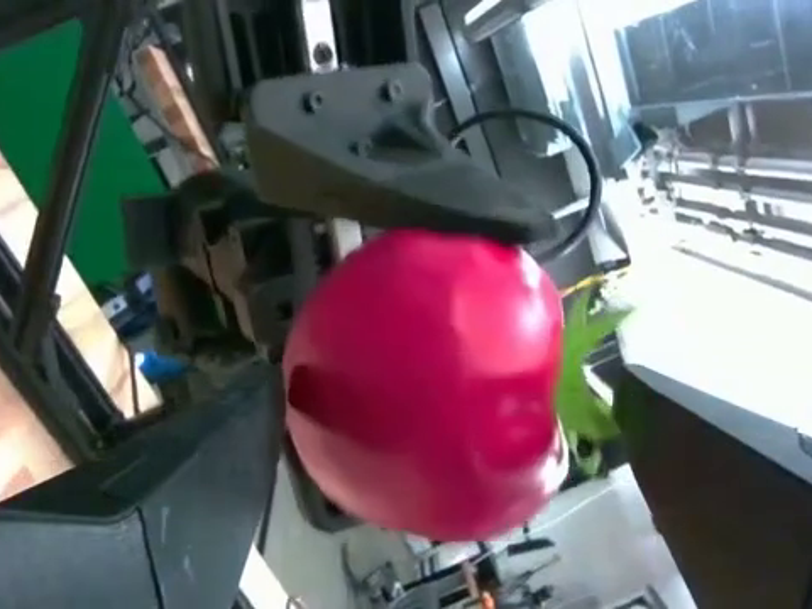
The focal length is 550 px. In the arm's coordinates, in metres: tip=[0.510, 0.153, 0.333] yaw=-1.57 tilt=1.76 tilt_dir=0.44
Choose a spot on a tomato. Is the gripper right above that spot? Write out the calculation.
Tomato: pixel (423, 388)
Spot straight below the gripper: (341, 450)
Error right in the image ~ -0.005 m, ignoring height (the point only appears right of the landing spot because of the viewpoint)
Error up in the image ~ -0.013 m, ignoring height (the point only appears above the landing spot because of the viewpoint)
Image right, in the arm's axes = (cos(yaw), sin(yaw)) = (cos(-1.57), sin(-1.57)) = (0.001, -1.000)
Image up, in the arm's axes = (-sin(yaw), cos(yaw)) = (1.000, 0.001)
Move = error right * image right + error up * image up = -0.005 * (0.001, -1.000) + (-0.013) * (1.000, 0.001) = (-0.013, 0.005) m
New position = tip + move = (0.510, 0.153) + (-0.013, 0.005) = (0.497, 0.158) m
Length of the move = sqrt((-0.013)**2 + 0.005**2) = 0.014 m
Lined up (within 0.02 m)? 0.014 < 0.02, so yes
